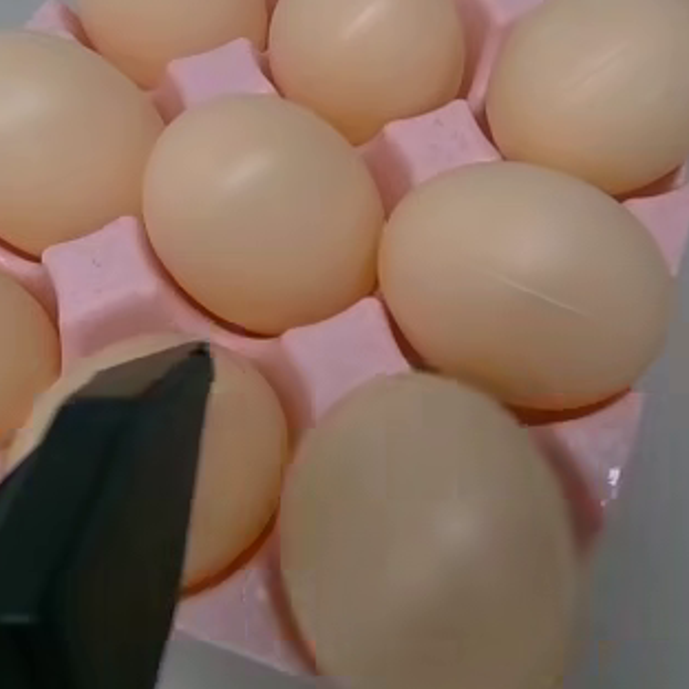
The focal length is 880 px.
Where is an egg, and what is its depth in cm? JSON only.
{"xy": [427, 553], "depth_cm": 9.8}
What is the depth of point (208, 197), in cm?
13.4
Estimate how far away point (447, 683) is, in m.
0.101
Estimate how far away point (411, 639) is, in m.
0.098
